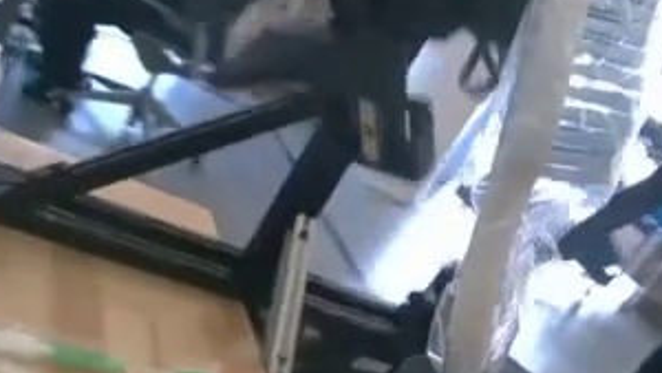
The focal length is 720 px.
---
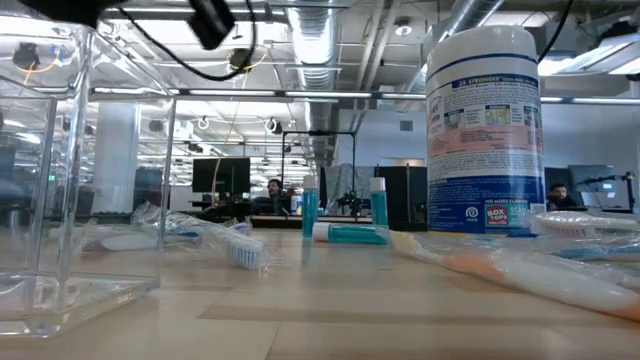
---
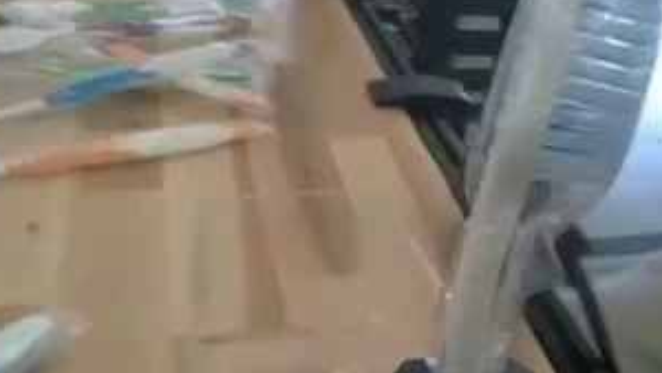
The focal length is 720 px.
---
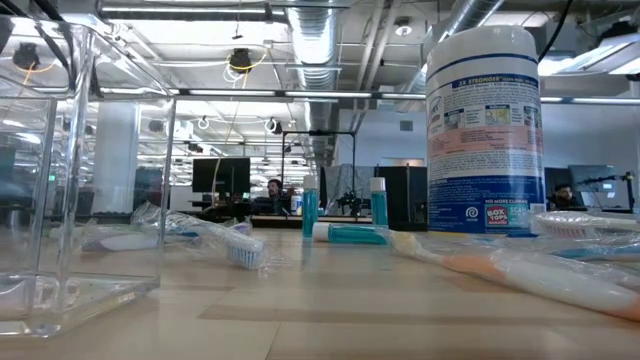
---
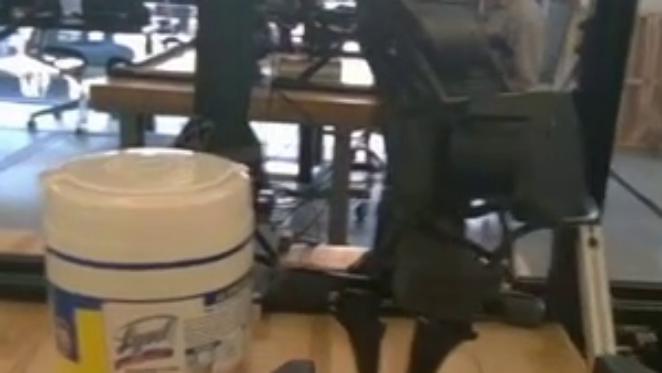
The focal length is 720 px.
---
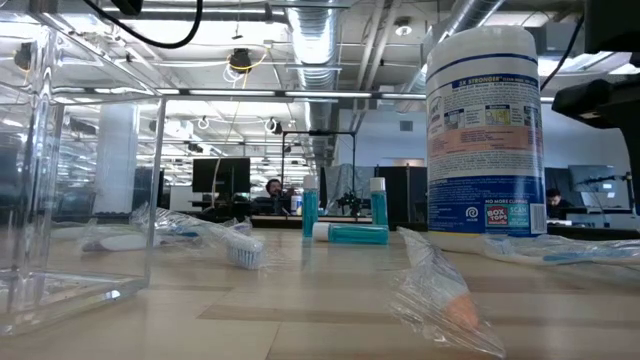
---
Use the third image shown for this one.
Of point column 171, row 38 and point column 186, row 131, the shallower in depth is point column 186, row 131.
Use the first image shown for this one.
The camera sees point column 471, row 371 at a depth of 94 millimetres.
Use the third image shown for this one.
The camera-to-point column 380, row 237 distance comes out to 332 millimetres.
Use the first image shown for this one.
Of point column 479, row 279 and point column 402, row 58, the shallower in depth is point column 479, row 279.
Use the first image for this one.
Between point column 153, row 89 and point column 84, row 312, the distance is 2825 millimetres.
